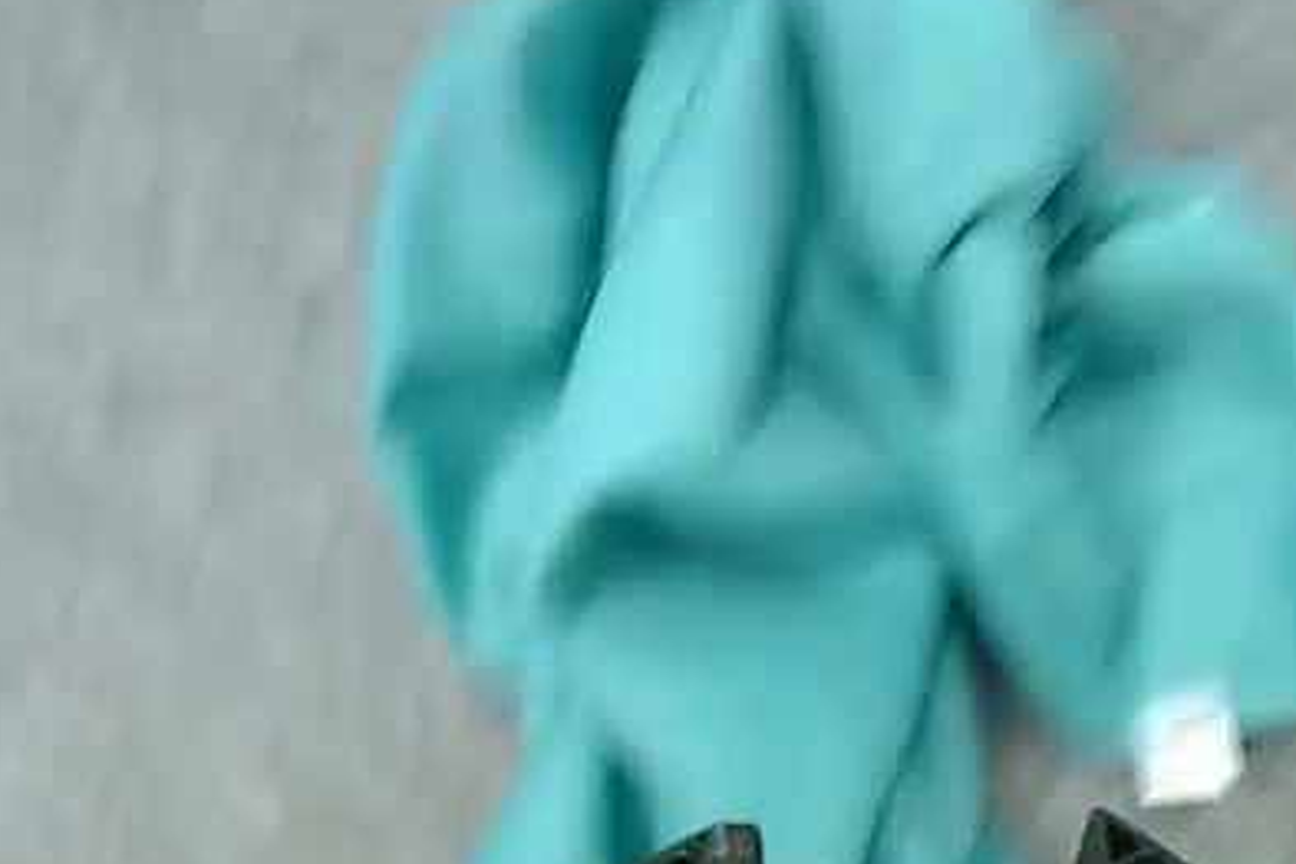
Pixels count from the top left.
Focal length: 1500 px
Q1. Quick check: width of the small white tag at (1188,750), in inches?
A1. Around 0.7 in.

